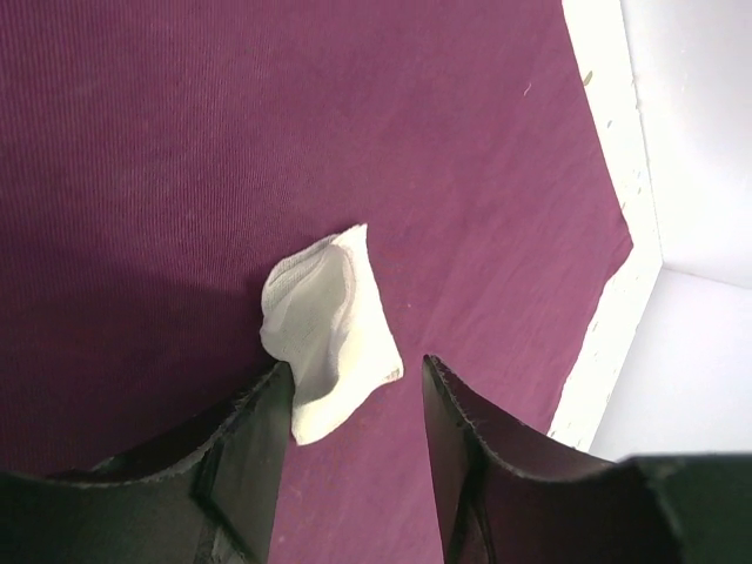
<question>Is the cloth @ (324, 326) to the gripper's left or to its right? Reply in plain English.</question>
<answer>Confirmed: left.</answer>
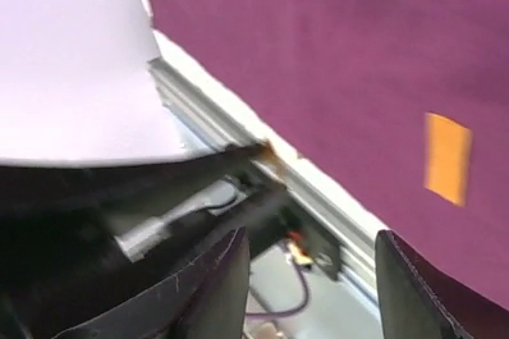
<question>Is the small orange-brown strip @ (448, 137) to the gripper's left or to its right? Reply in plain English.</question>
<answer>Confirmed: right.</answer>
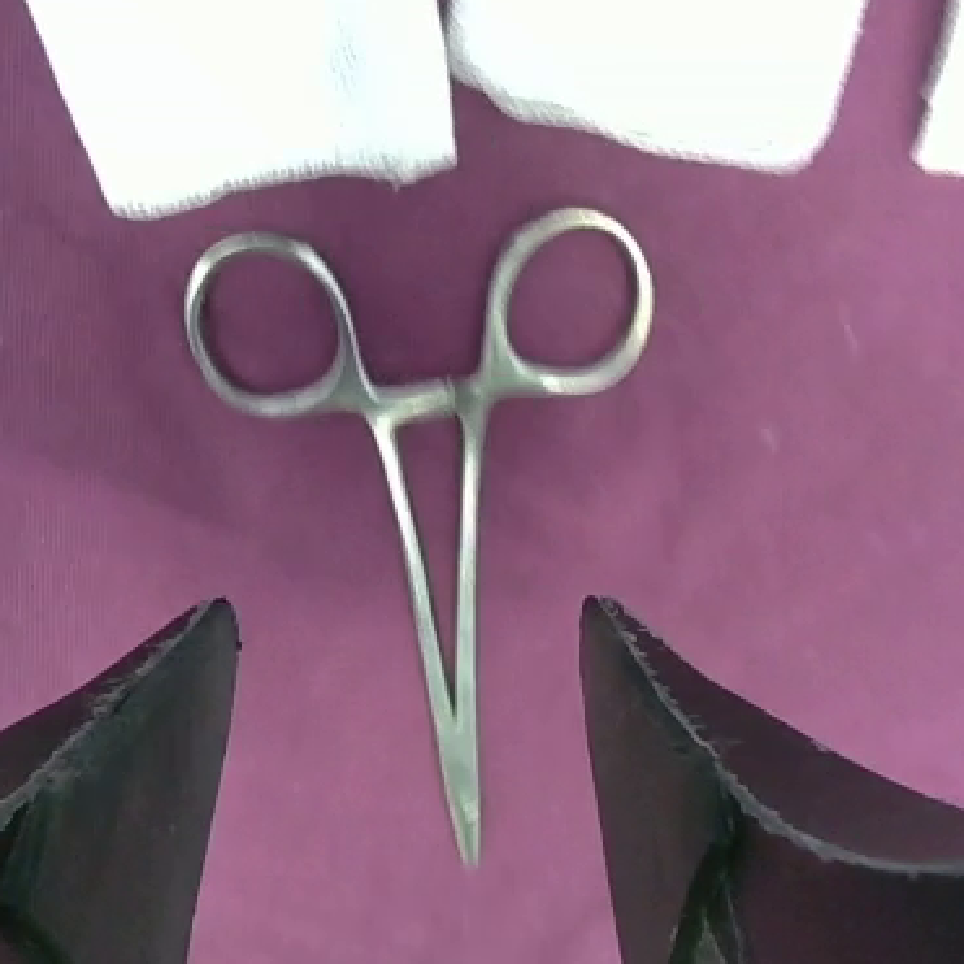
<question>Is the thin metal instrument to the gripper's left or to its right? Reply in plain English.</question>
<answer>Confirmed: right.</answer>
